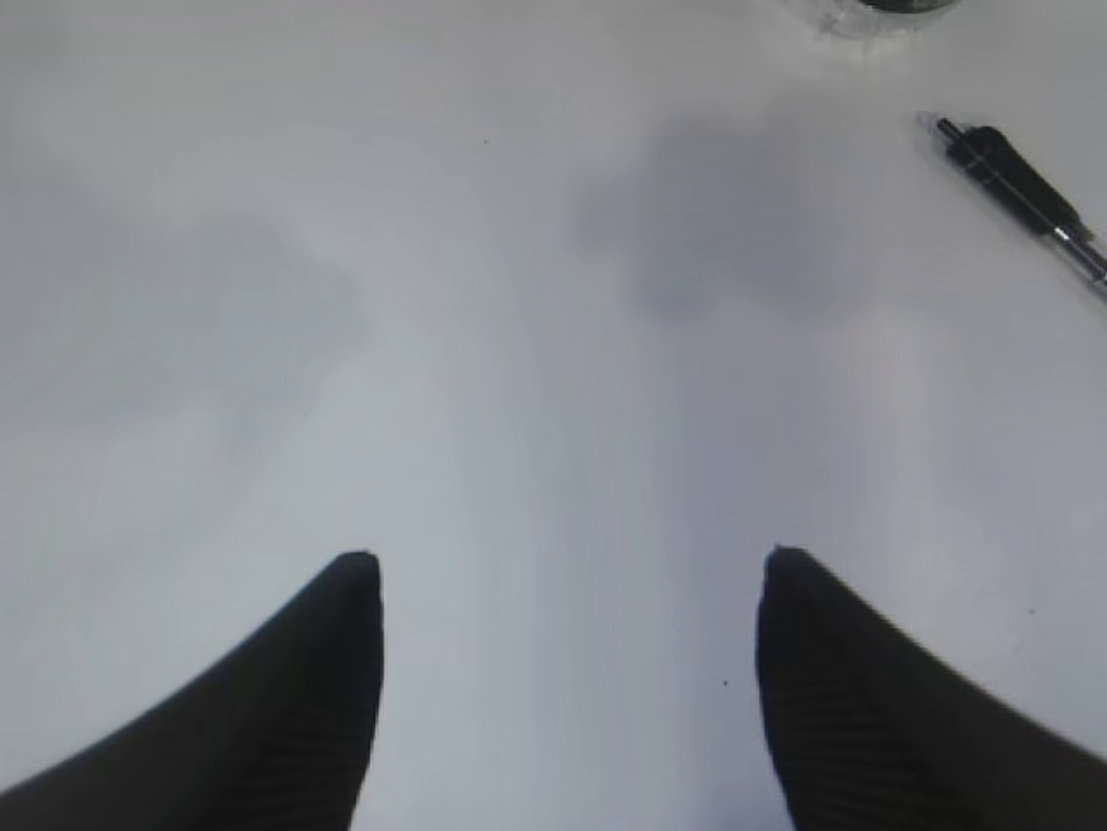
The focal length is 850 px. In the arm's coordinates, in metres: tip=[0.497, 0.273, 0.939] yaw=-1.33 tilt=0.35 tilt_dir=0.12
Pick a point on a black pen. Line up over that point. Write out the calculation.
Black pen: pixel (981, 151)
Where the gripper would land: (540, 473)
Offset right in the picture ≈ 0.145 m
Offset up in the picture ≈ 0.108 m
Picture right, in the arm's axes = (cos(yaw), sin(yaw)) = (cos(-1.33), sin(-1.33)) = (0.238, -0.971)
Picture up, in the arm's axes = (-sin(yaw), cos(yaw)) = (0.971, 0.238)
Move = offset right × picture right + offset up × picture up = 0.145 × (0.238, -0.971) + 0.108 × (0.971, 0.238) = (0.139, -0.115) m
New position = tip + move = (0.497, 0.273) + (0.139, -0.115) = (0.636, 0.158) m
Length of the move = √(0.139² + (-0.115)²) = 0.180 m
Already lined up (within 0.02 m)? 0.180 ≥ 0.02, so no
